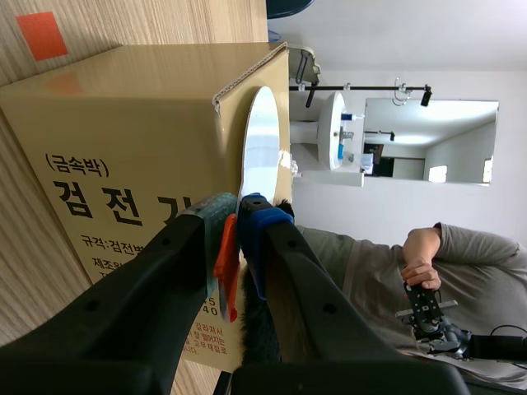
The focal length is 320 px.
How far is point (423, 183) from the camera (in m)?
2.268
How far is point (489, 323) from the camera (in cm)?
79.7
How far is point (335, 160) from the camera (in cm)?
225.4
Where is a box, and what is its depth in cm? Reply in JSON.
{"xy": [130, 132], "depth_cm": 11.6}
